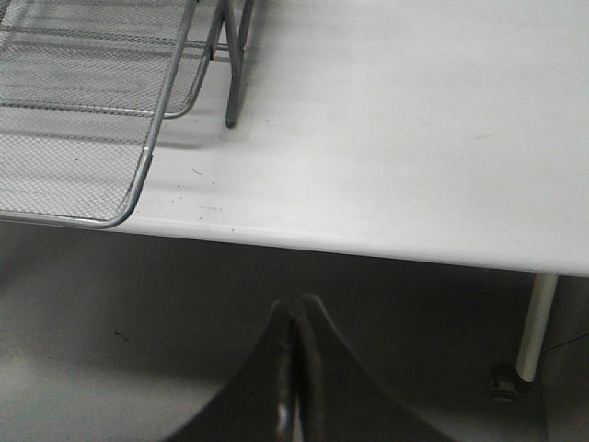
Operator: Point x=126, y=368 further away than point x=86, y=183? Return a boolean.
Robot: true
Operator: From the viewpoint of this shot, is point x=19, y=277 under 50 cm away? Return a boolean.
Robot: false
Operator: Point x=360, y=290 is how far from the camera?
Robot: 112.2 cm
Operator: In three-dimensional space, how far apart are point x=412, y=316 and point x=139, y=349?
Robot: 66.4 cm
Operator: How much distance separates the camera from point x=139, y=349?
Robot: 110.3 cm
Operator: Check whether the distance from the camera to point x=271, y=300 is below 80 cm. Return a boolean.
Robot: false
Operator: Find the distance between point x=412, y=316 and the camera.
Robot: 109.0 cm
